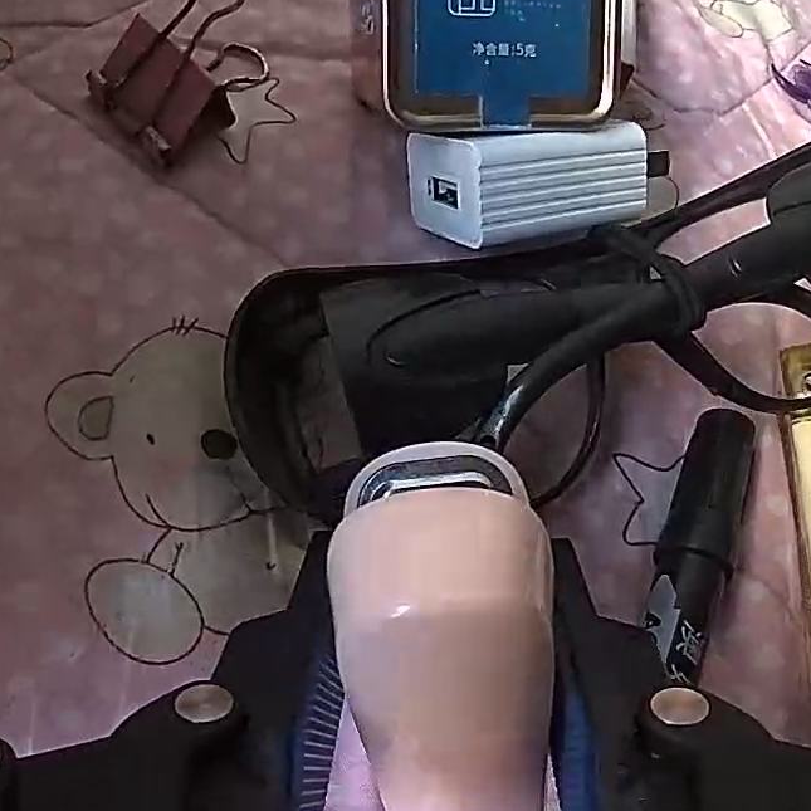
Using a camera frame where z increases straight out from the lens, is the z value of the small pink plastic nail clipper at x=448, y=638 smaller than that of the black marker at x=690, y=611?
Answer:
yes
To stop the black marker at x=690, y=611 from being pushed sideways into the white charger at x=529, y=185, which side of the black marker at x=690, y=611 should a stopper go on, left or right, as the camera sees it?
Answer:
left
In pixel coordinates, is x of the white charger at x=529, y=185 minus x of the black marker at x=690, y=611 negative or positive?
Answer:
negative
If a grayscale depth render shows close things white and distant things black, which would be blacker, the binder clip at x=165, y=84 or the small pink plastic nail clipper at x=448, y=638?
Answer:
the binder clip
After applying np.flipud to the image, which would appear higher, the small pink plastic nail clipper at x=448, y=638 or the binder clip at x=165, y=84?
Answer:
the small pink plastic nail clipper
Does a band rising from the image's bottom edge touch the black marker at x=690, y=611 before it touches the binder clip at x=165, y=84?
Answer:
yes
